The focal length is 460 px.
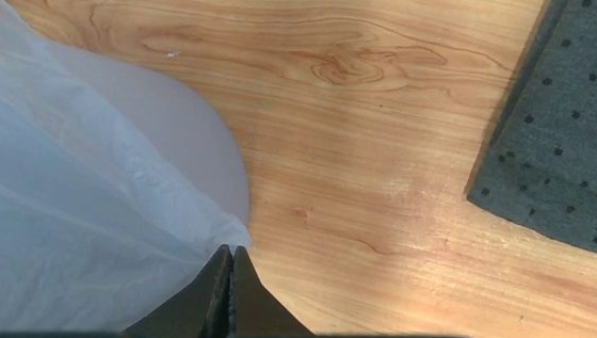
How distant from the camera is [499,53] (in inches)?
11.42

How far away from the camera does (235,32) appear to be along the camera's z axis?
31.3cm

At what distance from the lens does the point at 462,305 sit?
12.37 inches

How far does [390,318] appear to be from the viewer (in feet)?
1.06

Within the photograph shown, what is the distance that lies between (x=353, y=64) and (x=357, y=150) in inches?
2.19

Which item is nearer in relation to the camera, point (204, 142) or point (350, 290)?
point (204, 142)

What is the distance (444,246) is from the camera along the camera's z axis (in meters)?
0.31

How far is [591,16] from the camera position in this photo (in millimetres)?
255

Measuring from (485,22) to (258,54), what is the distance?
14.0 centimetres

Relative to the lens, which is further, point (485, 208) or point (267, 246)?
point (267, 246)

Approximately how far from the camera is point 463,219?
307 millimetres

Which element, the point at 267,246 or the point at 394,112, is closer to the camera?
the point at 394,112

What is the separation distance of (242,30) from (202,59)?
0.04m

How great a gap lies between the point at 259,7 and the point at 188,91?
73 mm

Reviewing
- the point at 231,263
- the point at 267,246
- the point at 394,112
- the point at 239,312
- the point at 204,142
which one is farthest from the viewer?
the point at 267,246

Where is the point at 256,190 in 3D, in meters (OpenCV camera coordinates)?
(-0.031, 0.015, 0.326)

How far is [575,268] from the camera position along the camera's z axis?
0.30 m

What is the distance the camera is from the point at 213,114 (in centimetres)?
31.7

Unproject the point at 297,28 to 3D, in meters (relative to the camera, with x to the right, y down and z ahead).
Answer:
(-0.001, -0.092, 0.306)

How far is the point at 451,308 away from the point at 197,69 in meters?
0.24

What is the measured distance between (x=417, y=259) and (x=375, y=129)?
3.61 inches

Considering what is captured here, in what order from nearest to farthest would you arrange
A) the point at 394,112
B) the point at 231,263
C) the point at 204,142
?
1. the point at 231,263
2. the point at 204,142
3. the point at 394,112

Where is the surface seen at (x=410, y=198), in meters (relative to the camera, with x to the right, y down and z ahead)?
(0.073, 0.020, 0.310)
